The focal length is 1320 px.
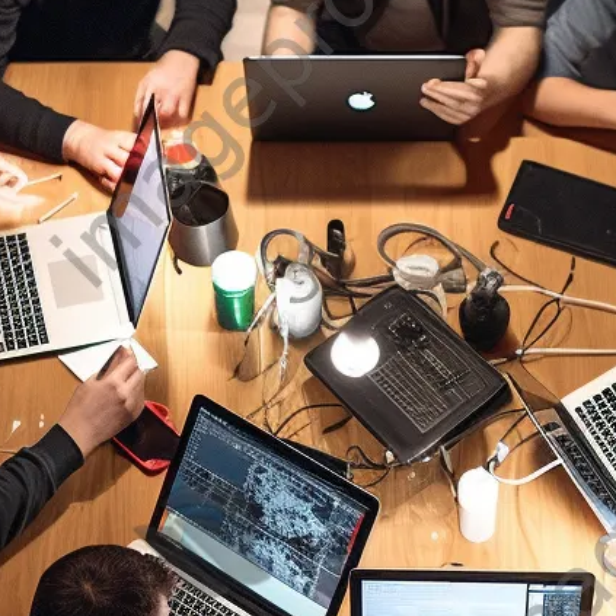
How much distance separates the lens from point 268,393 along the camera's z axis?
246cm

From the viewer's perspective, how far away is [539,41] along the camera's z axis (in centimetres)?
285

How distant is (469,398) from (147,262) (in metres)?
0.64

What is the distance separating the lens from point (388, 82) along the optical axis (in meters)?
2.53

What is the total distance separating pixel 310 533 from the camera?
2140mm

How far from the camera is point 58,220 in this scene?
2683 mm

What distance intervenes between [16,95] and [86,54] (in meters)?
0.42

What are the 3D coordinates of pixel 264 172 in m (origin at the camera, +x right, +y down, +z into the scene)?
(-0.09, -0.27, 2.73)

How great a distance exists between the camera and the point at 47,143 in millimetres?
2732

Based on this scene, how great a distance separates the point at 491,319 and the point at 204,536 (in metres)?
0.66

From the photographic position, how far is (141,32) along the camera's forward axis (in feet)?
10.6

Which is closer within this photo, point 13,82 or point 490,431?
point 490,431

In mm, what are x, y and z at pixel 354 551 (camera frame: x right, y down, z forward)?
(76, 397, 2124)

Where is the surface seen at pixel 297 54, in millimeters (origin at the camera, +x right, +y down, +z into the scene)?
(-20, -532, 2859)

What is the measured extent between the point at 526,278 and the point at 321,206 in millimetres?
440

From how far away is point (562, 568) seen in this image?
2259 mm

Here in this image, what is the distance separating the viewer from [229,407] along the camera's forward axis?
8.04 feet

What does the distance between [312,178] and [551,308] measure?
0.56m

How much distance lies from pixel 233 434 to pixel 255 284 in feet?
1.51

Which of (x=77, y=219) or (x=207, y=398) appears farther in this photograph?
(x=77, y=219)
